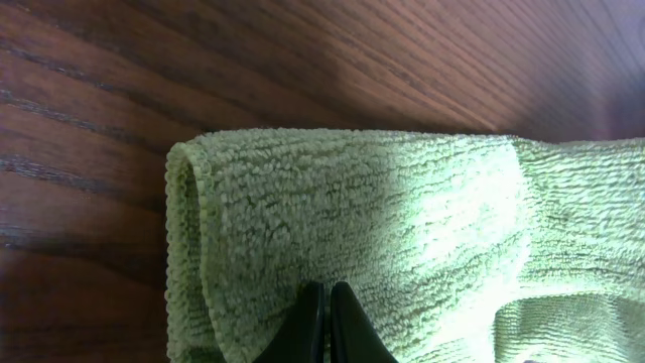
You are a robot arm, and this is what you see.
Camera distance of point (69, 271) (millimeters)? 74 millimeters.
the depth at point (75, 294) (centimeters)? 7 centimeters.
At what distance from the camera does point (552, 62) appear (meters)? 0.21 meters.
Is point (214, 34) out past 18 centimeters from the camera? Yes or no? No.
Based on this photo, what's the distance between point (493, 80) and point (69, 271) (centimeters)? 19 centimeters.
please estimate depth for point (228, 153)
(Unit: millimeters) 76 millimeters.
